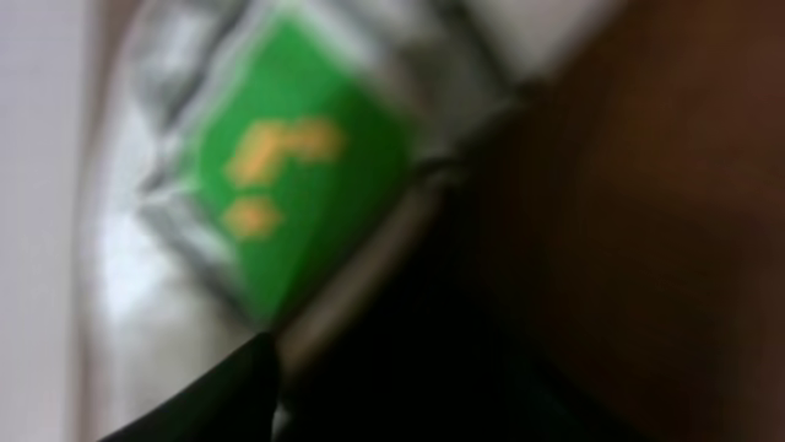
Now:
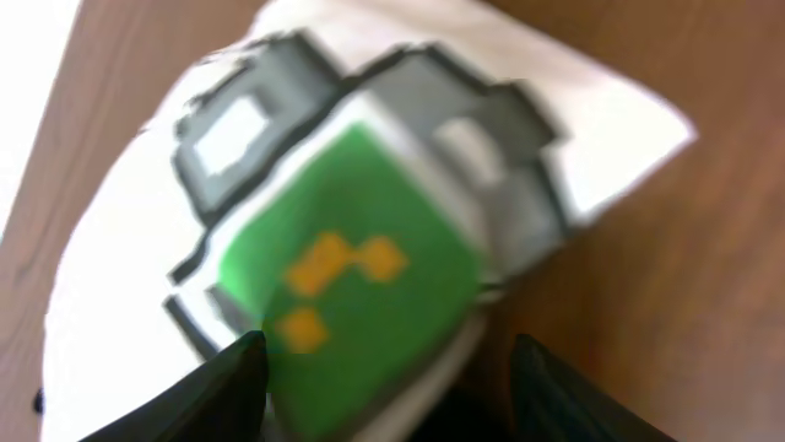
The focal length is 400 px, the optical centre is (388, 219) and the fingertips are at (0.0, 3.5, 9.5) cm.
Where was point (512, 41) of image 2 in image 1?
out of view
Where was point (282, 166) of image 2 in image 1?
[216, 62]
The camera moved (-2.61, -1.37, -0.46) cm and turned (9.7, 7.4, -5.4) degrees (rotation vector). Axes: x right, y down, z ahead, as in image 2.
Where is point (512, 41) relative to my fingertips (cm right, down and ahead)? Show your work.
Same point in image 1: out of view, so can't triangulate
Depth ≈ 10.5 cm
Right of the camera = (x - centre x) × depth / focal length = (512 - 388) × 10.5 / 400 = 3.3 cm
Down from the camera = (y - centre y) × depth / focal length = (41 - 219) × 10.5 / 400 = -4.7 cm
From the fingertips = (right, down, depth) - fingertips = (3.3, -4.7, 10.5) - (0.0, 3.5, 9.5) = (3.3, -8.2, 1.0) cm
If I closed now, would that point be between the fingertips? no
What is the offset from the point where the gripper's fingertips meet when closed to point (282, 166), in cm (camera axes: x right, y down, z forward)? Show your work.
Same point in image 1: (216, 62)
Lens distortion: small
Without the rotation = (216, 62) rotated by (-9.7, -7.4, 5.4) degrees = (176, 111)
Disparity in x = 176 - 282 = -106 px
Pixels from centre = 176 - 388 = -212 px
Depth = (focal length × move right - pixels from centre × move ahead) / disparity = (400 × (-2.61) - (-212) × (-0.46)) / (-106) = (-1044 - 97.52) / (-106) = -1141.52 / (-106) = 10.8 cm
Right of the camera = (x - centre x) × depth / focal length = (282 - 388) × 10.8 / 400 = -2.9 cm
Down from the camera = (y - centre y) × depth / focal length = (166 - 219) × 10.8 / 400 = -1.4 cm
From the fingertips = (right, down, depth) - fingertips = (-2.9, -1.4, 10.8) - (0.0, 3.5, 9.5) = (-2.9, -4.9, 1.3) cm
If I closed now, would that point be between the fingertips? no
